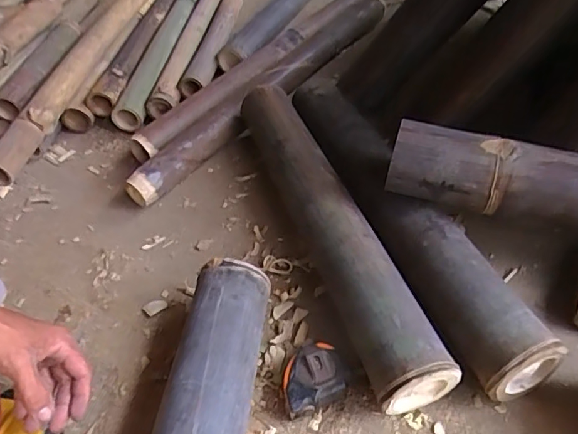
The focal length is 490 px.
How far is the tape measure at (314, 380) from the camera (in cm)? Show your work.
Edges: (310, 341), (310, 413)
Actual span ≈ 7.2 cm
Span in pixels = 413 - 341 = 72 px
Distance from the camera = focal length × actual span / span in pixels = 490 × 7.2 / 72 = 49.0 cm
